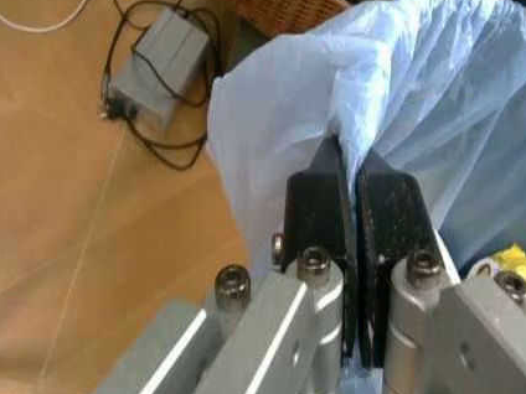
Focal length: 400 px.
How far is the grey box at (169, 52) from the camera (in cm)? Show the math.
Actual size: about 24.5 cm
Edge pixels: (135, 110), (189, 21)
Size in the image = sqrt((189 - 135)^2 + (110 - 21)^2) = 104 px
Distance = focal length * actual size / size in the image = 400 * 24.5 / 104 = 94.2 cm
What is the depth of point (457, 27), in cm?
17.7
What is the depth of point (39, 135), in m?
0.810
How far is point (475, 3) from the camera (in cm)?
17.6
